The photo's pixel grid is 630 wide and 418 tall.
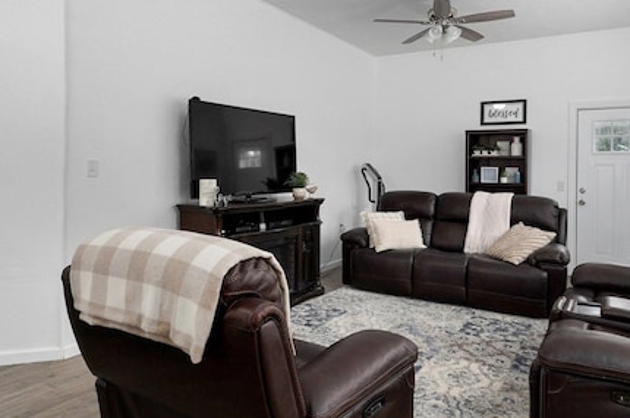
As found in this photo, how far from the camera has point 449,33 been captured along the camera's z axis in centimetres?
382

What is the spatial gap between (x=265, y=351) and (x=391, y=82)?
5743mm

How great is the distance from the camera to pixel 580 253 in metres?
5.31

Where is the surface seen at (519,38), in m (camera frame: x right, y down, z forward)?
(2.55, -2.12, 5.30)

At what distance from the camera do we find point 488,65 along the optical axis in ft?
18.4

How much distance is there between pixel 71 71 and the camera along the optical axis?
2.95m

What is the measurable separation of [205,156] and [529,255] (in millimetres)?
2891

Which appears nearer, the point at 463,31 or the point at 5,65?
the point at 5,65

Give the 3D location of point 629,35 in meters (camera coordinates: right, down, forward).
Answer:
(3.57, -1.96, 4.75)

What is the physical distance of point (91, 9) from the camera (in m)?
3.02

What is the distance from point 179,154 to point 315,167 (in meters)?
1.95

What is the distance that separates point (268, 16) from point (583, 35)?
370 cm

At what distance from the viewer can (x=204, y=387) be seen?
133 cm

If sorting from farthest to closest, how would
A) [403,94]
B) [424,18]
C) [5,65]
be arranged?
1. [403,94]
2. [424,18]
3. [5,65]

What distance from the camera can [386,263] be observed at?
4438 mm

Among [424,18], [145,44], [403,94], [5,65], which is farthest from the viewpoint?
[403,94]

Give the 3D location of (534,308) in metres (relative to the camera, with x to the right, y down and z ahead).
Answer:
(1.85, 0.83, 3.76)

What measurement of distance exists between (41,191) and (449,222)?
3.65 metres

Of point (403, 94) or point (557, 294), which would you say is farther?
point (403, 94)

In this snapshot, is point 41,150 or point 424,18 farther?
point 424,18

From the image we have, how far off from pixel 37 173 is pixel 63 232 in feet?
1.31

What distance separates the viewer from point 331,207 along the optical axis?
5.64 m

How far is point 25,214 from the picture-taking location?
9.53ft
